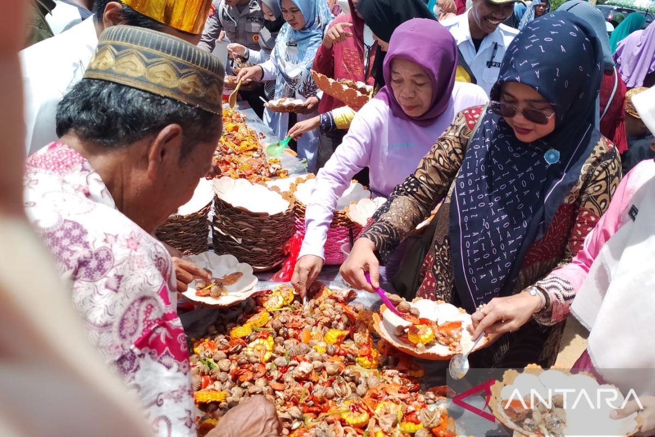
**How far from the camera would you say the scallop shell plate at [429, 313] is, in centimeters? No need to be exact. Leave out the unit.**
160

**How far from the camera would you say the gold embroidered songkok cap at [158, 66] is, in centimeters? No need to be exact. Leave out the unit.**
109

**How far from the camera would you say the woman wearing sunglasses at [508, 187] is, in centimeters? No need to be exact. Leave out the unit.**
160

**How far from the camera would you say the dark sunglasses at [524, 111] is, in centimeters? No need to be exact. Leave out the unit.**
152

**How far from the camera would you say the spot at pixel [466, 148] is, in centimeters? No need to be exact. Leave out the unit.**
170

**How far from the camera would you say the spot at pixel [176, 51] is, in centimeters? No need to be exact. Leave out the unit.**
110

